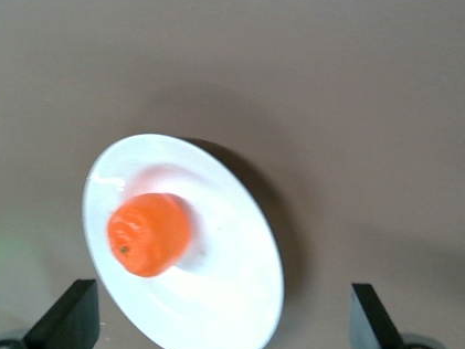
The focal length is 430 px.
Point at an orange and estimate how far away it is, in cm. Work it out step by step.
Position in the image: (148, 229)
Edge pixels: (110, 247), (188, 221)
Apparent size = √((188 - 110)² + (247 - 221)²) = 82 px
Physical size ≈ 7.2 cm
Depth = focal length · physical size / apparent size = 430 · 7.2 / 82 = 37.8 cm
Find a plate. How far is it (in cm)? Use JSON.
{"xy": [212, 310], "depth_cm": 40.6}
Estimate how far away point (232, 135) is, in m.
0.37
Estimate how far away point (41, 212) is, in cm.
54.6
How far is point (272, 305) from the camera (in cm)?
34.8
